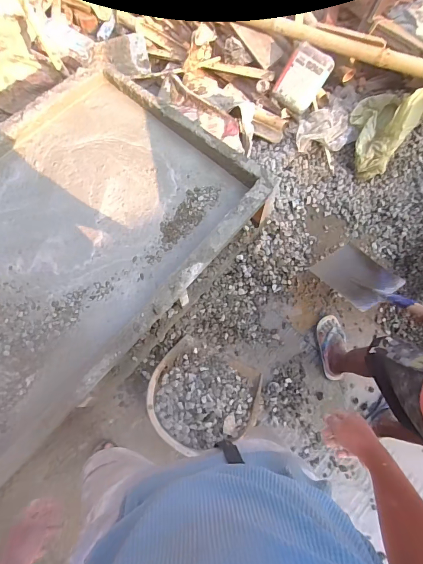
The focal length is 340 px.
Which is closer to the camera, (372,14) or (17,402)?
(17,402)

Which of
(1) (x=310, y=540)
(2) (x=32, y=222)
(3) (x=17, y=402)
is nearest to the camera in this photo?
(1) (x=310, y=540)

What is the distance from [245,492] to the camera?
0.391 metres

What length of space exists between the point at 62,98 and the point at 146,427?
131.6 cm

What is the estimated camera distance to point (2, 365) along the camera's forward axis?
1092 millimetres

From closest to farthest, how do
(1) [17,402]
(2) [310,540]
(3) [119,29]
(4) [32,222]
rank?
(2) [310,540], (1) [17,402], (4) [32,222], (3) [119,29]

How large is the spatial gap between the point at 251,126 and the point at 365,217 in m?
0.661

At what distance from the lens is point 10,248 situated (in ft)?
3.960

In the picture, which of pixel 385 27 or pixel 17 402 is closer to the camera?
pixel 17 402

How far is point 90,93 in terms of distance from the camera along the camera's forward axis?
1.366 m

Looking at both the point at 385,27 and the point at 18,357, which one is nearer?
the point at 18,357

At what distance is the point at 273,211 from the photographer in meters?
1.535

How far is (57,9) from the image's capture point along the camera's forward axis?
165.4cm

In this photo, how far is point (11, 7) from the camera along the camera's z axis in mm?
1435

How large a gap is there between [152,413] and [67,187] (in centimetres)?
89.0

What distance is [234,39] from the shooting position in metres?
1.537

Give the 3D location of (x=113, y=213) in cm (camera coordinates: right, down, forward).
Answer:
(-36.6, -25.6, 127.1)

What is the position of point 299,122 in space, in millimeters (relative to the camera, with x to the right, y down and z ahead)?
(392, -706, 1516)

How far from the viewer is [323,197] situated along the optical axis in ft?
5.302

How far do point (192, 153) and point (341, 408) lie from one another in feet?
3.906

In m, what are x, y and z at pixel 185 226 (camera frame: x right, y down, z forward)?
(-0.098, -0.208, 1.283)

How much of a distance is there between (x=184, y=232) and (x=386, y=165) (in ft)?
3.067

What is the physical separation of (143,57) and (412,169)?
53.94 inches
